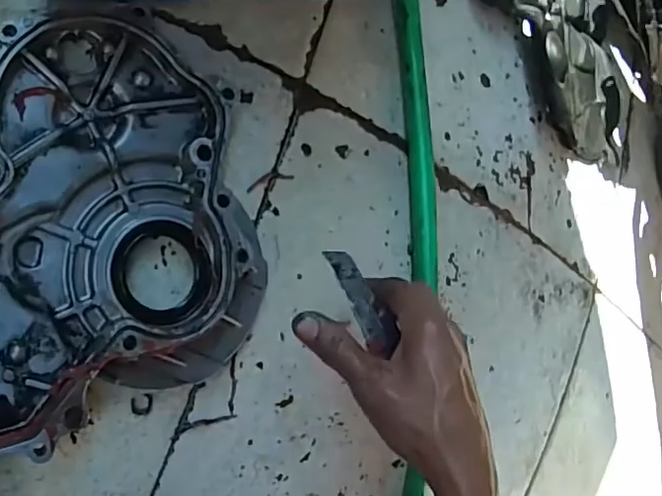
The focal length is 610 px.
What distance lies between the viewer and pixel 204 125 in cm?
39.3

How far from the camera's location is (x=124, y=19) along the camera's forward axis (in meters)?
0.355

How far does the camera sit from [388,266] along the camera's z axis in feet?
1.601

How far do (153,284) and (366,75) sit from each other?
0.242 m

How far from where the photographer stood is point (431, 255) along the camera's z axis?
1.605ft

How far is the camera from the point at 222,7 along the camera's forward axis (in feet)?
1.360

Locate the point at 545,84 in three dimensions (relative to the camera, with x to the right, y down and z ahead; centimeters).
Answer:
(21.6, -16.1, 55.1)

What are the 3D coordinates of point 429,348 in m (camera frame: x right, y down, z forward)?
(0.059, 0.056, 0.351)

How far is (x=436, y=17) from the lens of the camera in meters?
0.518

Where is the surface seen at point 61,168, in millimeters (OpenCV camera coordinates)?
(-158, -52, 338)

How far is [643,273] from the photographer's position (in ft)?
2.259

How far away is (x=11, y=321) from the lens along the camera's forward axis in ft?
1.043

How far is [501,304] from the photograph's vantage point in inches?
22.00
